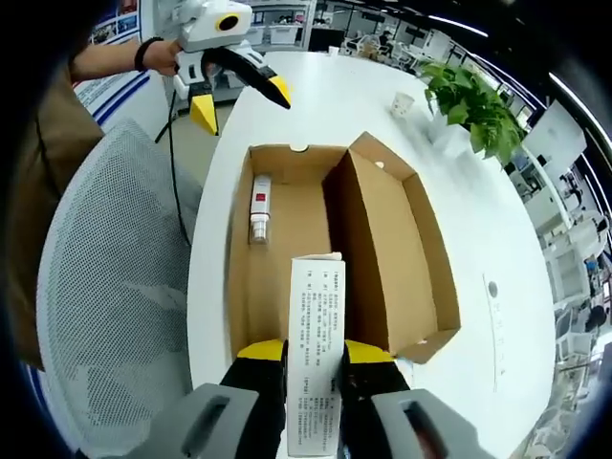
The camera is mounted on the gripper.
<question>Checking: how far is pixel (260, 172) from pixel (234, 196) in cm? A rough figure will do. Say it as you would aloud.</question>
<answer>Six centimetres</answer>
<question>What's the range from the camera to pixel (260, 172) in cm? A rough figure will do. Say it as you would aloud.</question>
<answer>Thirty-one centimetres</answer>
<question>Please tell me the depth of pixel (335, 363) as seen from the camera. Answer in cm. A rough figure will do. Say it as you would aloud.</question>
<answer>Nine centimetres</answer>
